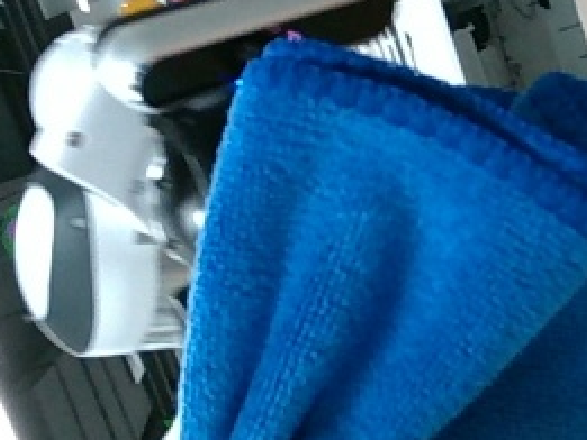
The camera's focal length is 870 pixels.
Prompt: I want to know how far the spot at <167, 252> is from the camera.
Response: I'd estimate 32.1 cm.

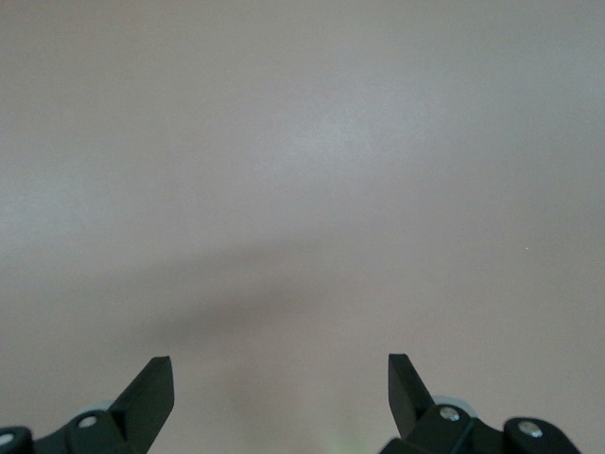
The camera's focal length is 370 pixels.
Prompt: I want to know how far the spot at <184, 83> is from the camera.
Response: I'd estimate 59.7 cm.

